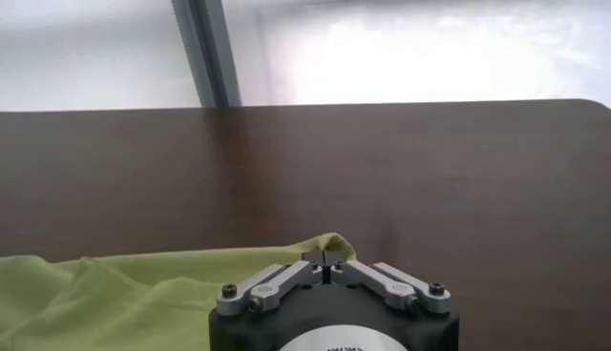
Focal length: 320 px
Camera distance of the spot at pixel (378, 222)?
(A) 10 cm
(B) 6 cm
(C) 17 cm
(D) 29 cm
D
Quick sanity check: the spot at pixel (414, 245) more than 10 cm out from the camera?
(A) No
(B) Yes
B
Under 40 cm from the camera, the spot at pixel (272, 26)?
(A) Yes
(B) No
B
